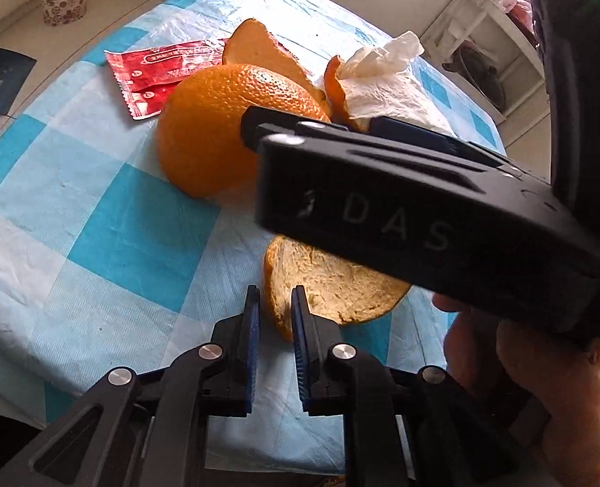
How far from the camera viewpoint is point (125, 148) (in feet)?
0.413

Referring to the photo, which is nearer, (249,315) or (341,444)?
(249,315)

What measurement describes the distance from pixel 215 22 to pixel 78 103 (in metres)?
0.149

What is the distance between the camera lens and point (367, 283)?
0.152 m

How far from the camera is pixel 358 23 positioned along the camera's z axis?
32.3 centimetres

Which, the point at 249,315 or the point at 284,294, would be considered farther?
the point at 284,294

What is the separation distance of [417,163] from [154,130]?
13.8 cm

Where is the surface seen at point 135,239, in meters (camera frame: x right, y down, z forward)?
(-0.072, -0.001, 0.115)

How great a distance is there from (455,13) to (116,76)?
1108mm

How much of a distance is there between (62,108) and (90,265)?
9.7 centimetres

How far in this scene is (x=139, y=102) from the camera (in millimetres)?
137

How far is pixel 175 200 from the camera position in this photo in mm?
130

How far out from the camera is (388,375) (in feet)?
0.240

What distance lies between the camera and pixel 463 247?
1.95 inches

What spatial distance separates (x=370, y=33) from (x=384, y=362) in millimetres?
397

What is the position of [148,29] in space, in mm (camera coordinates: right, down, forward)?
(-114, -164, 160)

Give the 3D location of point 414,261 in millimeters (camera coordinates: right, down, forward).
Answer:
(23, 4, 56)

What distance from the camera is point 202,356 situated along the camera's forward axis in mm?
78

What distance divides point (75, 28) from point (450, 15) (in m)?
1.327

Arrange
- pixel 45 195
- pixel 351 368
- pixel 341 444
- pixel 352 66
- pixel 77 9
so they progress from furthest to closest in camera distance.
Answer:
1. pixel 77 9
2. pixel 352 66
3. pixel 341 444
4. pixel 45 195
5. pixel 351 368

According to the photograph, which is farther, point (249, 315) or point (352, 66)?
point (352, 66)

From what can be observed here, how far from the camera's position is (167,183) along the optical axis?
0.431 ft

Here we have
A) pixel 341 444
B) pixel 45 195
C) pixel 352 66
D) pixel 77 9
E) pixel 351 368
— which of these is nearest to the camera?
pixel 351 368
